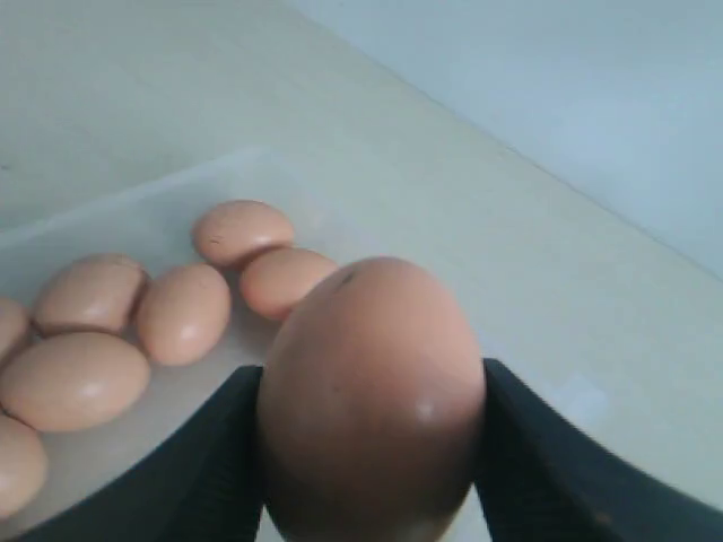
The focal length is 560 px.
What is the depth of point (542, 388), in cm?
33.2
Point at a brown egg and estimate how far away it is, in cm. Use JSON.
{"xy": [373, 390], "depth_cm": 9.0}
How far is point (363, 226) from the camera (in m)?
0.397
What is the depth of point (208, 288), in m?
0.275
